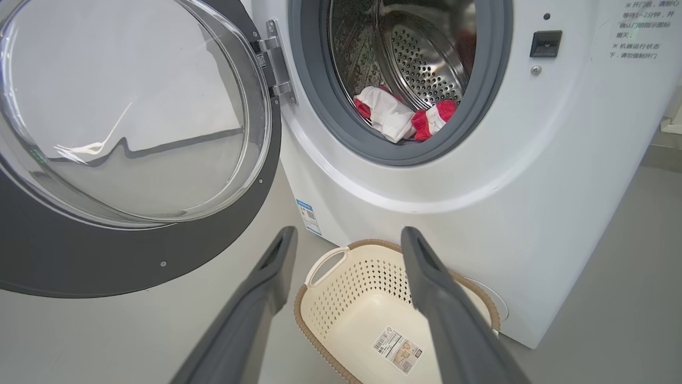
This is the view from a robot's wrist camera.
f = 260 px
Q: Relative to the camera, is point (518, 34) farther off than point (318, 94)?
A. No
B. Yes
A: A.
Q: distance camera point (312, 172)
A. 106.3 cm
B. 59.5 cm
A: B.
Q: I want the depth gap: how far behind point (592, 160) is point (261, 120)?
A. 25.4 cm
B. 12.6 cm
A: A.
